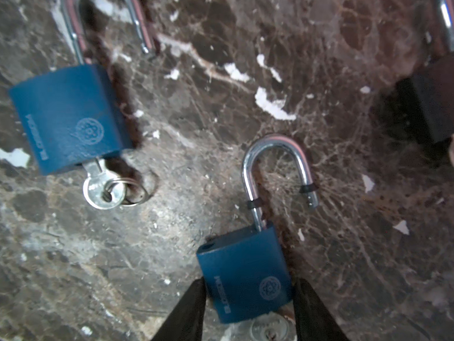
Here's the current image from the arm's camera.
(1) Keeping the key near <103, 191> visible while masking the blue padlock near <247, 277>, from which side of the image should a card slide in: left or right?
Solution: right
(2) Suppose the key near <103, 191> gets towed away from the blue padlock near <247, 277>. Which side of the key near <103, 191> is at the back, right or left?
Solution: right
